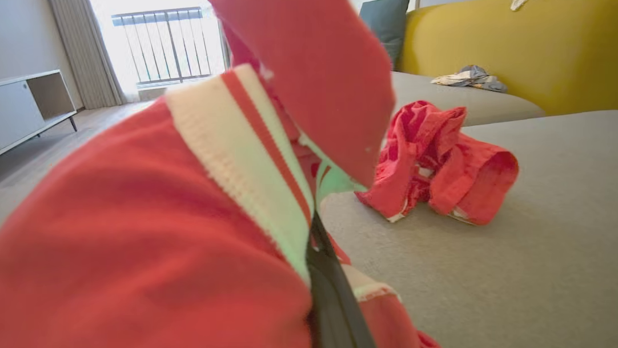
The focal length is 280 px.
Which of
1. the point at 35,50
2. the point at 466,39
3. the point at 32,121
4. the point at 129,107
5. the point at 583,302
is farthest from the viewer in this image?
the point at 129,107

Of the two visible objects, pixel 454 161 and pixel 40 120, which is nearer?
pixel 454 161

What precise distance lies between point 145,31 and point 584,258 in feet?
12.60

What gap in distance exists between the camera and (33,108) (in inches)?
64.30

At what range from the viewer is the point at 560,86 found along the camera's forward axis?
845mm

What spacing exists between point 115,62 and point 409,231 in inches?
139.99

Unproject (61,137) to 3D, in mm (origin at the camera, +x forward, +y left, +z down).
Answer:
(2050, 1941, -286)

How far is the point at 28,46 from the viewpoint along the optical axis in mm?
2113

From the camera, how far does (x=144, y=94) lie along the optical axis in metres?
3.15

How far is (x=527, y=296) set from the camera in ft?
0.82

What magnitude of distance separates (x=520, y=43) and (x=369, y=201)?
3.181ft

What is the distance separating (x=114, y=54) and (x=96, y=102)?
565 millimetres

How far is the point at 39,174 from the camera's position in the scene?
145.7 cm

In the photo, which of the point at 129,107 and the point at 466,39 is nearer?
the point at 466,39

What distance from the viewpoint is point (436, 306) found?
0.25 m

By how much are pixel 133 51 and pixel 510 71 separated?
3.56m

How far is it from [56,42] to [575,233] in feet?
12.35

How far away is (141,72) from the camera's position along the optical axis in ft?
10.38

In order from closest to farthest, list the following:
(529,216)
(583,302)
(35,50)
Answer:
(583,302), (529,216), (35,50)

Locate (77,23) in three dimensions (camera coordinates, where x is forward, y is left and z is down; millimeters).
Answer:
(2588, 2320, -1511)

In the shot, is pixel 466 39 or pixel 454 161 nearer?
pixel 454 161

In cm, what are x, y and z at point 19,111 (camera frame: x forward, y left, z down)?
(151.2, 172.4, -37.5)

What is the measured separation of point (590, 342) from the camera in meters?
0.22
